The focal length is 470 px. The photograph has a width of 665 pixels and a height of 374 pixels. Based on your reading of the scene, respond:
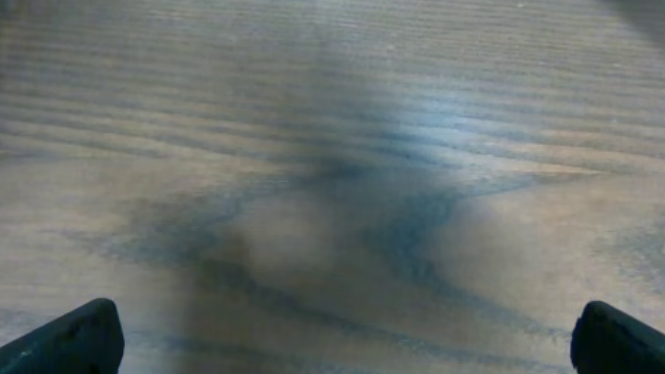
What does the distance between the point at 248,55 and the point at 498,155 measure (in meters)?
0.130

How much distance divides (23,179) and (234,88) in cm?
10.0

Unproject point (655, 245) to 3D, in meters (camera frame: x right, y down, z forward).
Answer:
(0.144, 0.026, 0.204)

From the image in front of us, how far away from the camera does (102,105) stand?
0.217 m

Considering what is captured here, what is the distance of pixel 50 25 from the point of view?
0.758 ft

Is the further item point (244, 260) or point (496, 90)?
point (496, 90)

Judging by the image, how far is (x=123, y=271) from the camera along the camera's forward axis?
0.634ft

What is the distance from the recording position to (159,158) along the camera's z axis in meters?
0.210

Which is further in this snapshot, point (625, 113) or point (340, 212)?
point (625, 113)

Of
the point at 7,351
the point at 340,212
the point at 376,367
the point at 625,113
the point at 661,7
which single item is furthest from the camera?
the point at 661,7

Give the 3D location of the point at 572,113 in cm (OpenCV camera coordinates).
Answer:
(11.9, -3.6, 22.5)

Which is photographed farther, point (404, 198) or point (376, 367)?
point (404, 198)

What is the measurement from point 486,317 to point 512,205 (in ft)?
0.168

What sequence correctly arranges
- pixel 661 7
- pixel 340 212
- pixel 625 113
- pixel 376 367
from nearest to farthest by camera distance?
pixel 376 367
pixel 340 212
pixel 625 113
pixel 661 7

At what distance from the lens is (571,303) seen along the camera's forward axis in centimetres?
19.5

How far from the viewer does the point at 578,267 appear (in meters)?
0.200

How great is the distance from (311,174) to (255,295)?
0.188 ft

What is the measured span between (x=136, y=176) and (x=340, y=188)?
0.090m

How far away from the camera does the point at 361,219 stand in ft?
0.668

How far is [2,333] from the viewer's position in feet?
0.604

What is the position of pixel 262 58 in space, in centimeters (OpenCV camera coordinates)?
(-3.5, -6.4, 22.9)

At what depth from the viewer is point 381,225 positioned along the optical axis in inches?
8.00

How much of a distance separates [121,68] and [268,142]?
0.272 feet
